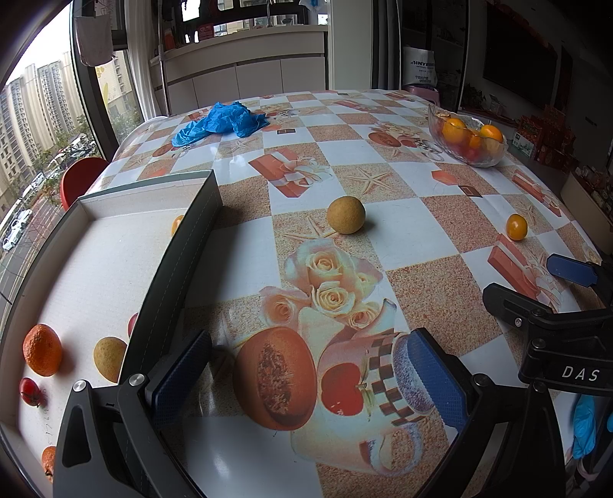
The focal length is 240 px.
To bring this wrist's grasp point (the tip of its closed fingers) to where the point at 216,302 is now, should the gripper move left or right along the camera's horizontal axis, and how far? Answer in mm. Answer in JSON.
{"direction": "left", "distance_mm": 55}

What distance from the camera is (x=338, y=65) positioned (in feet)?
3.516

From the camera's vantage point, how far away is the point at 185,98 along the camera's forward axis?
1.104 meters

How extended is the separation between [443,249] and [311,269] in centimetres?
9.5

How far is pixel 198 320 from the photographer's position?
0.406 feet

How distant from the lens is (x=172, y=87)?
1011 millimetres

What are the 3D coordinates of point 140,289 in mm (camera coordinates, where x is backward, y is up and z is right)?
(-134, -19, -117)

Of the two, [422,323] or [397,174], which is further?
[397,174]

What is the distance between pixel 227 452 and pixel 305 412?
4.4cm

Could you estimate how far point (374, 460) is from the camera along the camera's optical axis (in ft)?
0.247

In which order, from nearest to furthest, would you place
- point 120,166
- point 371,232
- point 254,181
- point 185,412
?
1. point 185,412
2. point 371,232
3. point 254,181
4. point 120,166

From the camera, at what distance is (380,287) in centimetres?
13.4

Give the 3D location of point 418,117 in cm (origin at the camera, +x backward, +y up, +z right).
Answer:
(-36.4, 28.4, 21.4)

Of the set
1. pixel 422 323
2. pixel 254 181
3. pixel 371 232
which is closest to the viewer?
pixel 422 323

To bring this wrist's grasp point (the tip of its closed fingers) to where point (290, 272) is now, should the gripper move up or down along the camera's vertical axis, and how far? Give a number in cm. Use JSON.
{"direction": "up", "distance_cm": 2.8}

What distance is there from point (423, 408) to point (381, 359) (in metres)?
0.035

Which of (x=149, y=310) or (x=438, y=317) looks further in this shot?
(x=438, y=317)

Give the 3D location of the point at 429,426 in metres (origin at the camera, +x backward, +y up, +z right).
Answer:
(-0.082, -0.078, 0.058)

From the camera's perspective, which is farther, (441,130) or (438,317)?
(441,130)

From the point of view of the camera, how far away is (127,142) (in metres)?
0.867

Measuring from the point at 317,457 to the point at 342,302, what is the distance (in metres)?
0.084

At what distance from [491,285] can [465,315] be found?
0.026 m

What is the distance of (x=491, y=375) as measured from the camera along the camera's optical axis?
0.092 meters

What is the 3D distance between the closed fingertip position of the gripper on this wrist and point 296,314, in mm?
11

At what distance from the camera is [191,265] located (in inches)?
5.51

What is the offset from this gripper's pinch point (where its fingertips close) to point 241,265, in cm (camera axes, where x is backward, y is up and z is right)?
(-1.7, 3.2, -4.4)

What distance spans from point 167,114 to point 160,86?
246mm
